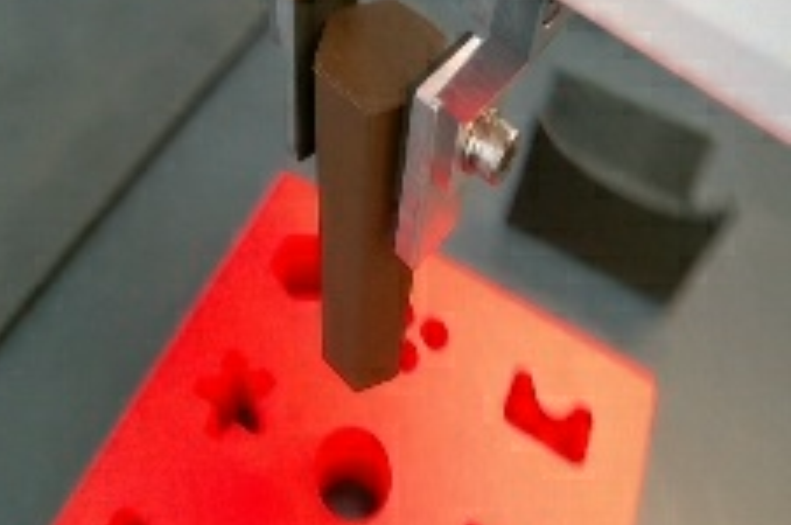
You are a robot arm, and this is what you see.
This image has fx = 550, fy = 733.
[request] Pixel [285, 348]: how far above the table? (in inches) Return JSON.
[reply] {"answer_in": 2}
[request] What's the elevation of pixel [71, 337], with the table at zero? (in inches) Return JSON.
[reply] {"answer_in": 0}
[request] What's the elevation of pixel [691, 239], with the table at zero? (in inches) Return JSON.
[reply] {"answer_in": 2}
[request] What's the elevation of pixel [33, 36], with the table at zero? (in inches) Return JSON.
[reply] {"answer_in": 3}
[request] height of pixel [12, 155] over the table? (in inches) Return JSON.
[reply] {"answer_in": 2}
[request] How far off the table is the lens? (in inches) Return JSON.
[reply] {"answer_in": 12}
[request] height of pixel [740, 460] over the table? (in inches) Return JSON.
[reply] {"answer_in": 0}
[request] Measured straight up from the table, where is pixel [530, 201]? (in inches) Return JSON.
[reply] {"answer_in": 1}
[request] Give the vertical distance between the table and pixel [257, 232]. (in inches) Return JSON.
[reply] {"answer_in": 2}
